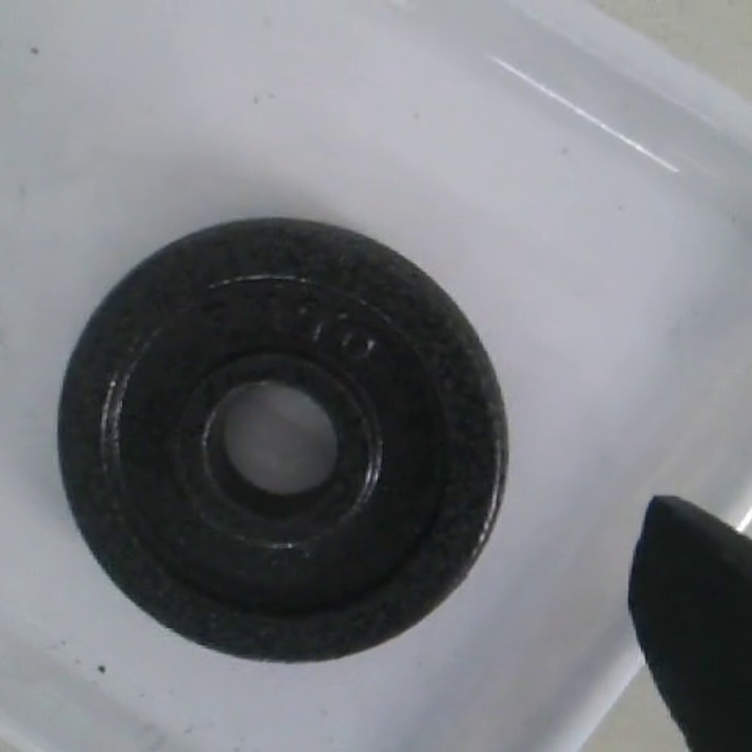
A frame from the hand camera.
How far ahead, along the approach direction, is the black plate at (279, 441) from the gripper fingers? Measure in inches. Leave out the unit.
2.0
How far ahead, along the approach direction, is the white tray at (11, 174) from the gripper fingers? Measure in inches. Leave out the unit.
3.0
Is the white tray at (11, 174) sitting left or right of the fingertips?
left
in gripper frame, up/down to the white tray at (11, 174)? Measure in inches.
up by 1.8
